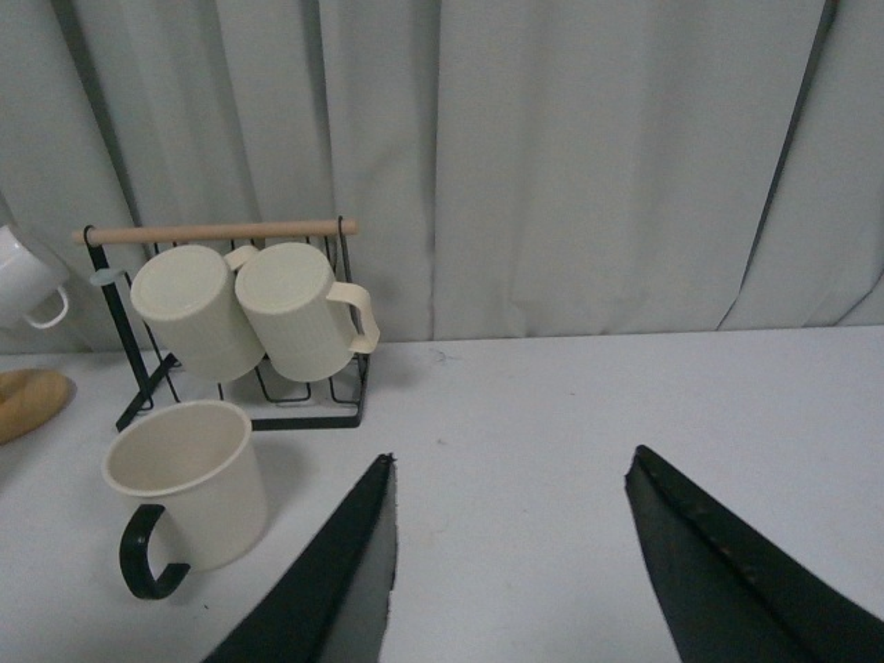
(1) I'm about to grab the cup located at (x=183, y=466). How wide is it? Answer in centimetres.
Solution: About 8.1 cm.
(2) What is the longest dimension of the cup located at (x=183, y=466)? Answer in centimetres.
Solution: About 11.5 cm.
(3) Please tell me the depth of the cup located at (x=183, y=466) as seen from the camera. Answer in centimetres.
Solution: About 41.6 cm.
